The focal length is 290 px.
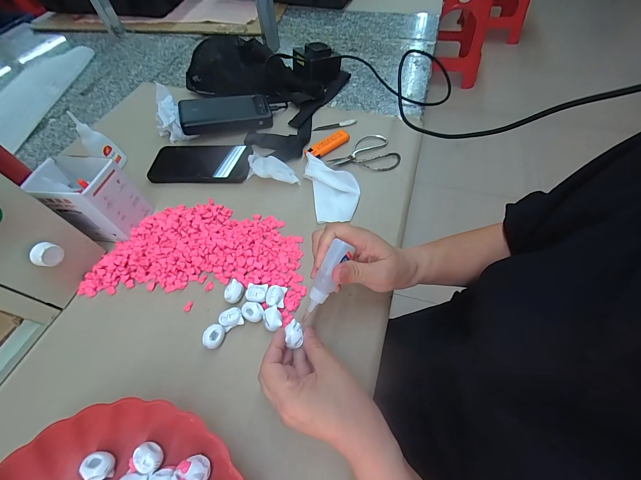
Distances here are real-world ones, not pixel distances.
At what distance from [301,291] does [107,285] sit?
0.822 ft

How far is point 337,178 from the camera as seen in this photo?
1.408ft

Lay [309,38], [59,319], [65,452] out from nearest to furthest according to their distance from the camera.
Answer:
[65,452], [59,319], [309,38]

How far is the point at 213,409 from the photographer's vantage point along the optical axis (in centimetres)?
28.5

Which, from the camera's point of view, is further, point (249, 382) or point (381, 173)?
point (381, 173)

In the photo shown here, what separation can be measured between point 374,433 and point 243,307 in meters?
0.18

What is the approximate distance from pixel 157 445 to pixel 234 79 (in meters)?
0.61

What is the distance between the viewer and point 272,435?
27.4 cm

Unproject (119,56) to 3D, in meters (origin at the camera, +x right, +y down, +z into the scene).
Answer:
(-0.523, -0.479, 0.746)

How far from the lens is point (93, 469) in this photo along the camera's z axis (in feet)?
0.82

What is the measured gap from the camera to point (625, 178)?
0.733 ft

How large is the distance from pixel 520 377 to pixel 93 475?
1.167 feet

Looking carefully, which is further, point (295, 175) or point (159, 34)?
point (159, 34)

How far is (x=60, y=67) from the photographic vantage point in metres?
0.68

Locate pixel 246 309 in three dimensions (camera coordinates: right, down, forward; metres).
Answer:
(-0.083, 0.079, 0.323)

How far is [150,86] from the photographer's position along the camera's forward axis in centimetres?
65.4

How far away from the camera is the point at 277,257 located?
14.57 inches

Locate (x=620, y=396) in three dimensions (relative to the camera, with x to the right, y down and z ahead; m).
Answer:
(0.156, 0.082, 0.149)

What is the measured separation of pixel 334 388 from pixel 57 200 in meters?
0.38

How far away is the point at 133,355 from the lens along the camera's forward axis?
12.87 inches

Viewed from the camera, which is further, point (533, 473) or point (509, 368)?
point (509, 368)

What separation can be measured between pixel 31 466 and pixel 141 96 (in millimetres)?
666

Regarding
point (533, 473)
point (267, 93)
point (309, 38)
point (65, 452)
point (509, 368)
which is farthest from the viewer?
point (309, 38)
